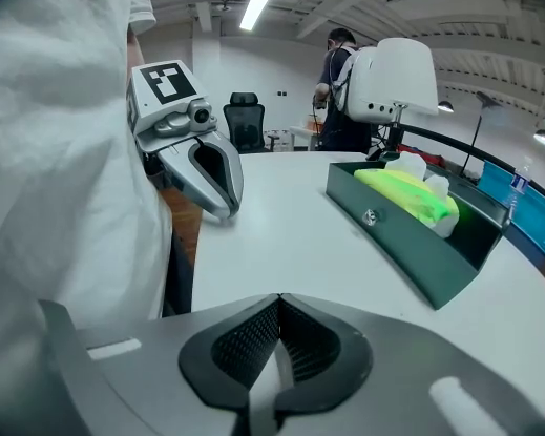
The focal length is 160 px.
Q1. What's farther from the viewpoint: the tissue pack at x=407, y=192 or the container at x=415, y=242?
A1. Looks like the tissue pack.

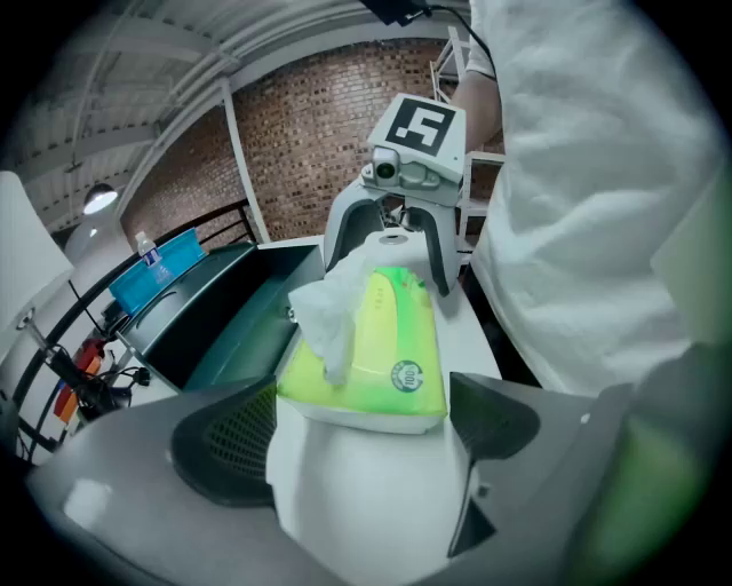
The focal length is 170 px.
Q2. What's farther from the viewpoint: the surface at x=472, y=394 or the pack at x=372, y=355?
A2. Looks like the pack at x=372, y=355.

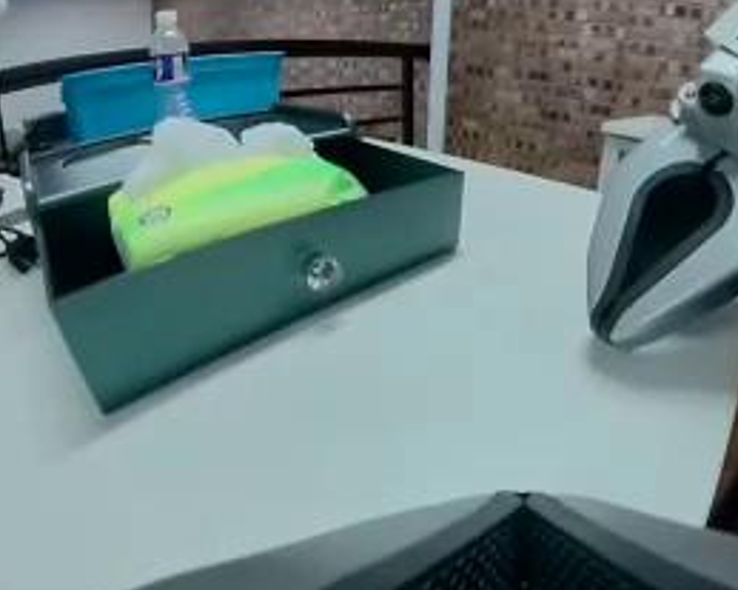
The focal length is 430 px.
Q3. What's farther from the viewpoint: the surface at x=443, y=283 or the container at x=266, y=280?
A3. Looks like the surface at x=443, y=283.

